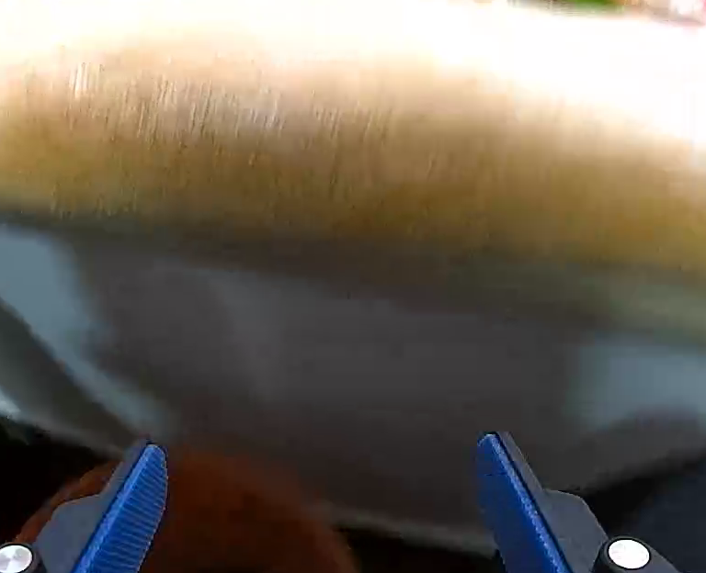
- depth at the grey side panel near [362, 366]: 11.7 inches
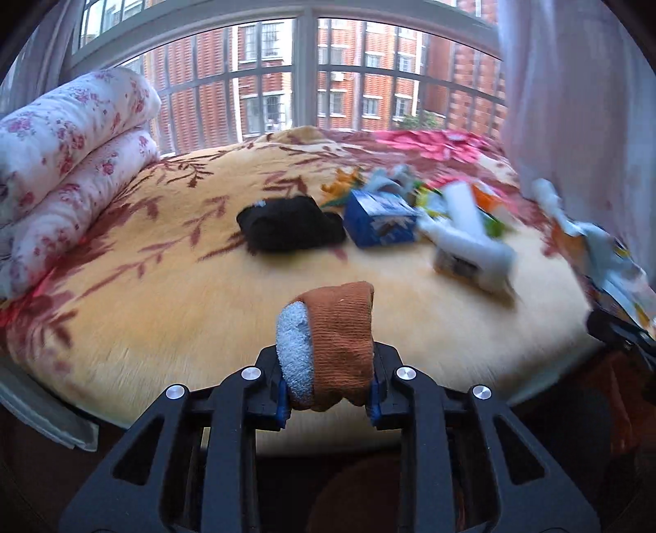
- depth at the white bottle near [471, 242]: 7.8 inches
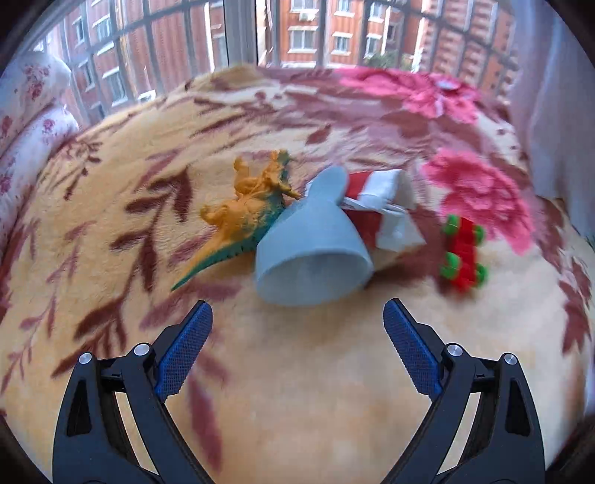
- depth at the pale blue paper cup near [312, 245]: 3.9 inches
